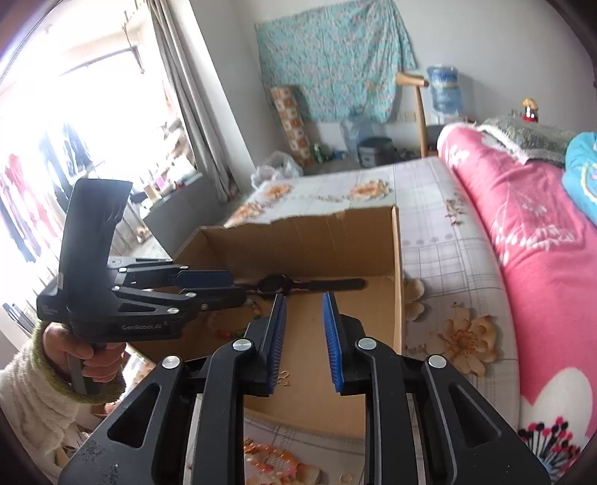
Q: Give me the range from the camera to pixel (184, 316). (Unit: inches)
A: Roughly 5.6in.
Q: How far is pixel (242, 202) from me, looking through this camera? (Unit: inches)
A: The camera is 70.9in from pixel (242, 202).
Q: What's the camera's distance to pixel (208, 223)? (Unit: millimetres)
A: 1663mm from the camera.
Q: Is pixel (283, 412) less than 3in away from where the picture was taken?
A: no
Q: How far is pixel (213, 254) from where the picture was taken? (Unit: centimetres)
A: Pixel (213, 254) sits about 37.5cm away.
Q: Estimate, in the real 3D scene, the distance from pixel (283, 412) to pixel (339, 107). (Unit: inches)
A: 80.7in
